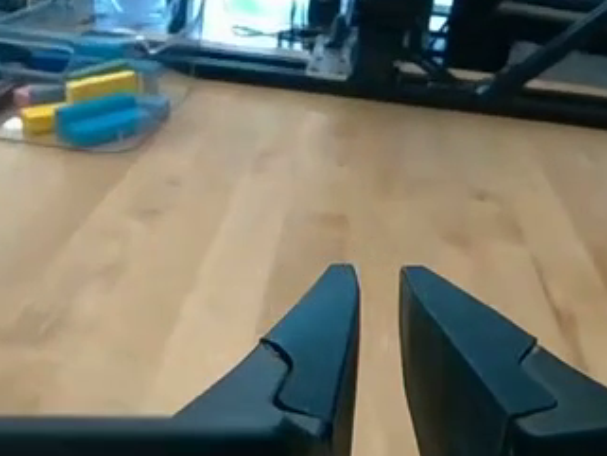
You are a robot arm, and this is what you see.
> Does pixel (x=471, y=137) appear closer to the camera than pixel (x=133, y=235) in this picture?
A: Yes
B: No
B
> What's the distance to pixel (x=322, y=78) from the camera position?
A: 0.721 metres
B: 0.377 metres
C: 1.379 metres
D: 2.640 metres
A
> Which one is closer to the lens, pixel (x=125, y=322) or pixel (x=479, y=157), in this image?
A: pixel (x=479, y=157)
B: pixel (x=125, y=322)
B
> Which sits further from the lens, pixel (x=161, y=383) or pixel (x=358, y=176)?
A: pixel (x=161, y=383)
B: pixel (x=358, y=176)
B
> What's the length of the vector from pixel (x=322, y=78) to pixel (x=125, y=322)?
A: 0.448 metres
B: 0.119 metres
C: 0.868 metres
D: 0.231 metres
A
> Work out how far pixel (x=471, y=137) is from pixel (x=133, y=235).
A: 0.217 metres
B: 0.382 metres
B
